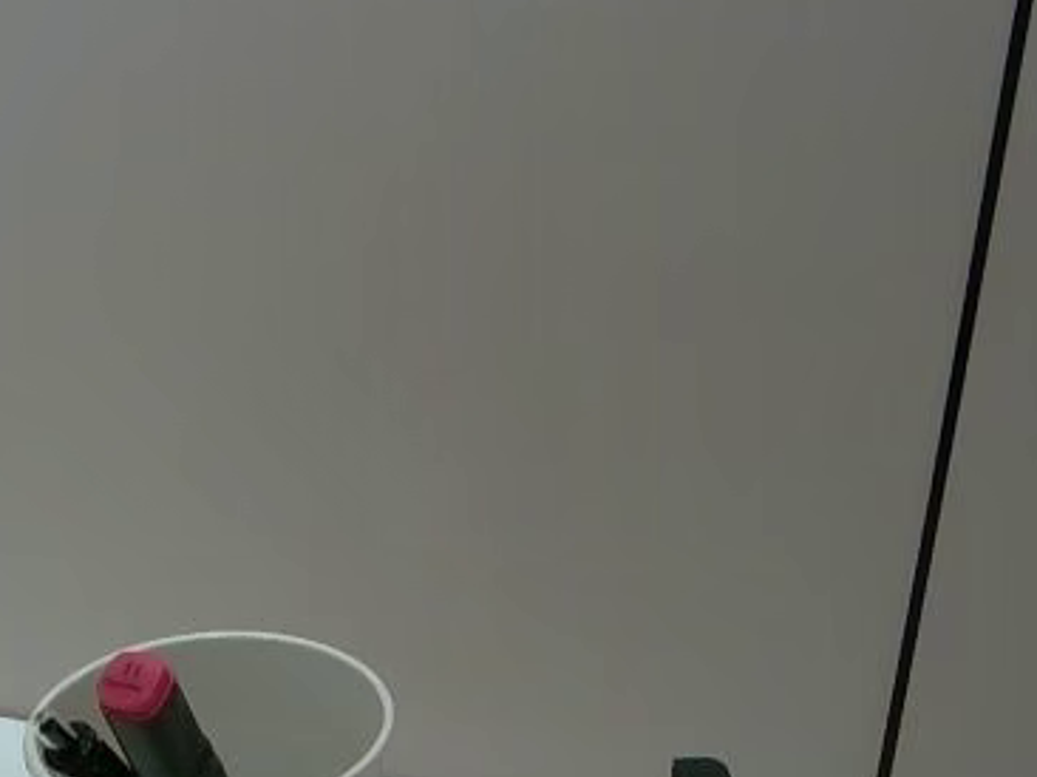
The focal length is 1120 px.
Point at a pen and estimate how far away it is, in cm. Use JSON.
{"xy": [148, 713], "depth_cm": 22.9}
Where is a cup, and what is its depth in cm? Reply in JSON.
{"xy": [293, 713], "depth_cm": 31.0}
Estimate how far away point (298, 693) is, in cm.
31.0
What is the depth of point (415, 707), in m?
0.423
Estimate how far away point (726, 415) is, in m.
0.349
